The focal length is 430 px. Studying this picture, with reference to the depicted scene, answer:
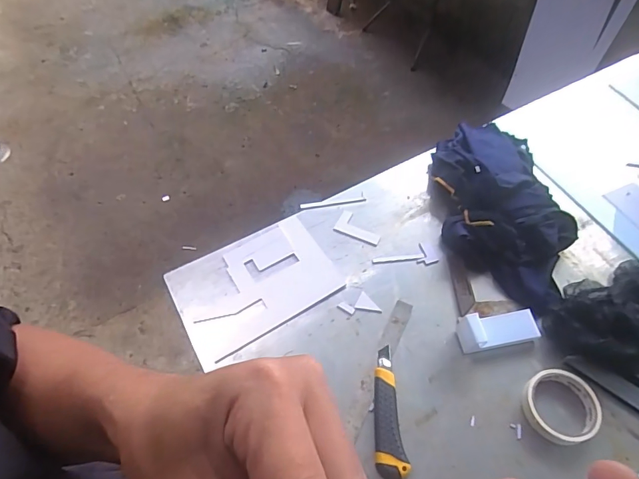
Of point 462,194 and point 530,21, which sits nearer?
point 462,194

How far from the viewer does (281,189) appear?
182.4 cm

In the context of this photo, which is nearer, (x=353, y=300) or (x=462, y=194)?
(x=353, y=300)

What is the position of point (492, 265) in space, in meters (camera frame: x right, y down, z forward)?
(0.282, 0.042, 0.698)

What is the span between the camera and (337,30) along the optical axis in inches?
104.83

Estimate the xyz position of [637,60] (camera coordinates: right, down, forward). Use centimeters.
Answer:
(75.7, -42.7, 102.2)

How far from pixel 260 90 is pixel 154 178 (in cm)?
77.0

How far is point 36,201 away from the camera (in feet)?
6.337

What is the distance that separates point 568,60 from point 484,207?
1510 millimetres

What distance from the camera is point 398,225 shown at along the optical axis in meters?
0.770

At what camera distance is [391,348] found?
636mm

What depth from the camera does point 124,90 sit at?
240.4 cm

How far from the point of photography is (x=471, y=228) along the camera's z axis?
723mm

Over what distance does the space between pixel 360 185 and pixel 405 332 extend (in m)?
0.308

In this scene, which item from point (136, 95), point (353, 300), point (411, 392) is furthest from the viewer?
point (136, 95)

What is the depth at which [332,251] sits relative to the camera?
2.429 feet

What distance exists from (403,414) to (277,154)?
161.3cm

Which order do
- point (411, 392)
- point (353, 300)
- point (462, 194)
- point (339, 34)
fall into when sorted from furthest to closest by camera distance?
point (339, 34) → point (462, 194) → point (353, 300) → point (411, 392)

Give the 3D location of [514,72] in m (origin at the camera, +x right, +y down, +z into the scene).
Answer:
(0.881, -0.755, 1.935)

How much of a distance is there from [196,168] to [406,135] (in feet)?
3.264

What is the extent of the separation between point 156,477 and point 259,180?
1868mm

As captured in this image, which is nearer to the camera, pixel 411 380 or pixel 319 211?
pixel 411 380

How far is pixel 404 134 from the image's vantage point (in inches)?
80.77
